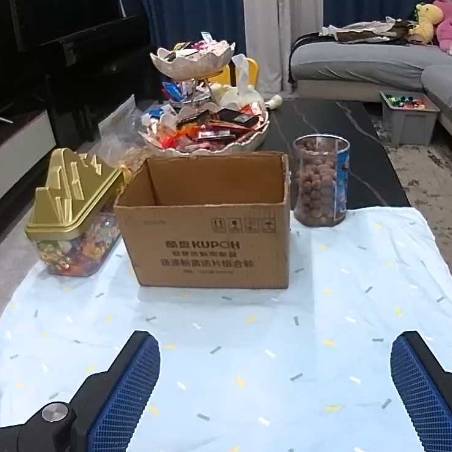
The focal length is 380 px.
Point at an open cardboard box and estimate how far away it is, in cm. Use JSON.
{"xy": [212, 229], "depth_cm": 48.3}
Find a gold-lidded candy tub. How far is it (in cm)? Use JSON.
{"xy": [74, 217], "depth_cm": 53.9}
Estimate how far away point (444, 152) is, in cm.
178.8
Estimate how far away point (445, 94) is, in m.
1.55
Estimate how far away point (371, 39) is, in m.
2.04
